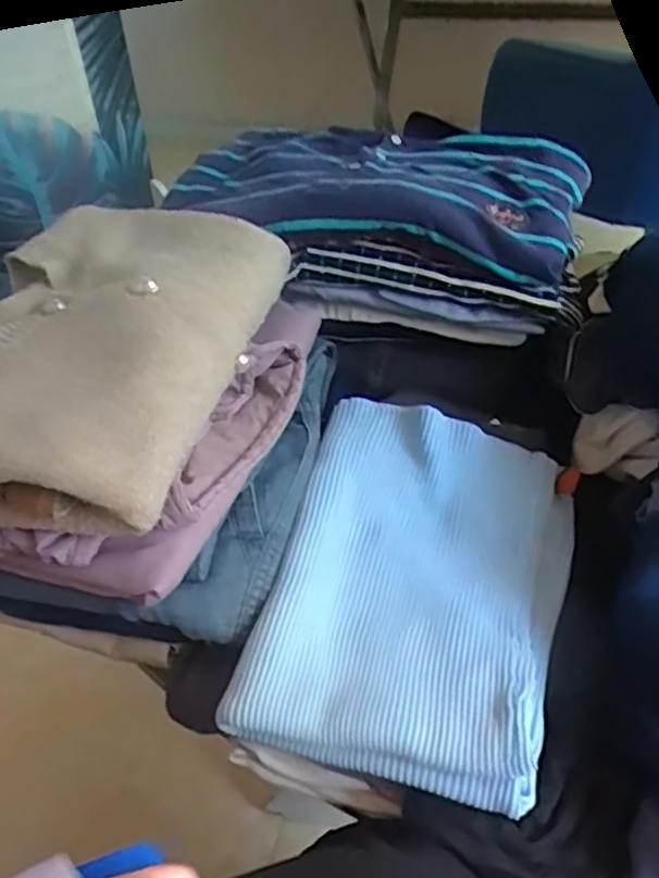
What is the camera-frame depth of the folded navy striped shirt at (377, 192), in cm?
61.2
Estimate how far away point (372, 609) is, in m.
0.42
